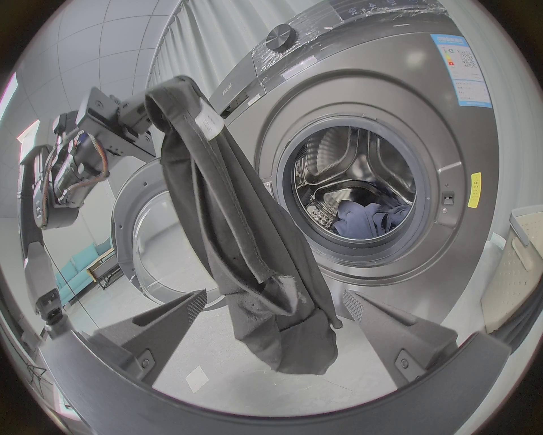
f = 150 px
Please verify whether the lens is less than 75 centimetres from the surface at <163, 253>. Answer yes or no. yes
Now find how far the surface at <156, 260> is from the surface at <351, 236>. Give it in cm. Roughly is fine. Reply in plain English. I'd say 55 centimetres.
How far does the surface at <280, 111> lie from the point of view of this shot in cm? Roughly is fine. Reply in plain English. 26 centimetres from the camera.
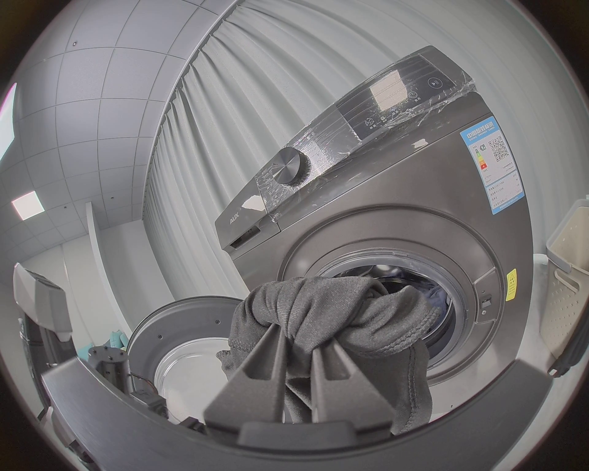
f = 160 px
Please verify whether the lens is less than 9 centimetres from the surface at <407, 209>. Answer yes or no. no
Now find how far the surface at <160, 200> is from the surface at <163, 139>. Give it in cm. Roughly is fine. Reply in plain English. I'd say 90 centimetres.
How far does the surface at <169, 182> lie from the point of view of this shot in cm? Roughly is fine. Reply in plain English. 168 centimetres from the camera.
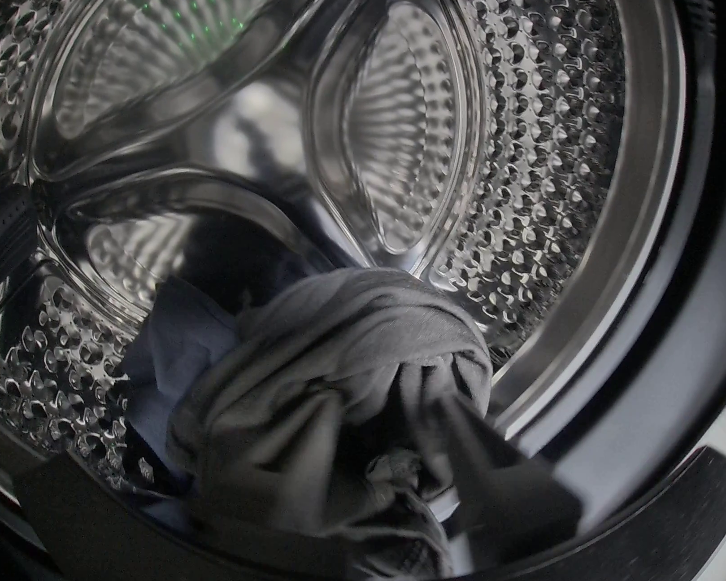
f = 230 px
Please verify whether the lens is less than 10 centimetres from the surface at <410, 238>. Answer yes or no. no
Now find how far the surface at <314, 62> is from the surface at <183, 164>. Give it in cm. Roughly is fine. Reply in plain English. I'd say 13 centimetres.
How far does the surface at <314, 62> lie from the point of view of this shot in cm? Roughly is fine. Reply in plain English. 13 centimetres from the camera.
